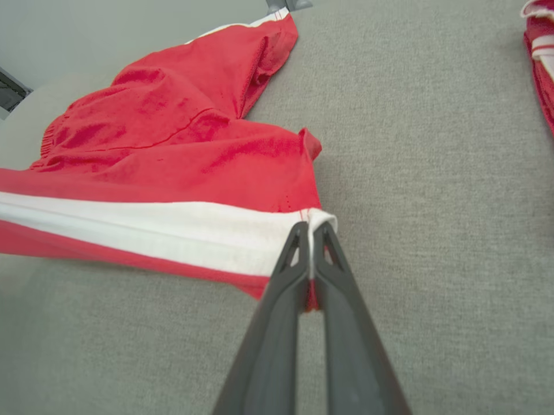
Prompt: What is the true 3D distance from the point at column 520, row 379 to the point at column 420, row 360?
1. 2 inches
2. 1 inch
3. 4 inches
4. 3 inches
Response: 1

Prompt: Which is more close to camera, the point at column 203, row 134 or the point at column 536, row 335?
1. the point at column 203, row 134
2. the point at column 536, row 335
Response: 2

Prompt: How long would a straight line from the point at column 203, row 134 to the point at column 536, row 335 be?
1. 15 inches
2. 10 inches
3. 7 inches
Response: 2

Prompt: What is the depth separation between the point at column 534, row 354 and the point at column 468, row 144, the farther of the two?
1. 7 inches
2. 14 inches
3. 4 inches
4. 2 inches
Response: 4

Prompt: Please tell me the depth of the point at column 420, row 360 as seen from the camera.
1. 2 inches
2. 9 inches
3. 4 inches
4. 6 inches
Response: 4

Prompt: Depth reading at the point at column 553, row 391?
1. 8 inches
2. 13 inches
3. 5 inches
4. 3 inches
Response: 3

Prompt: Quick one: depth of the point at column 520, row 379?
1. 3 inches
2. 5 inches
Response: 2

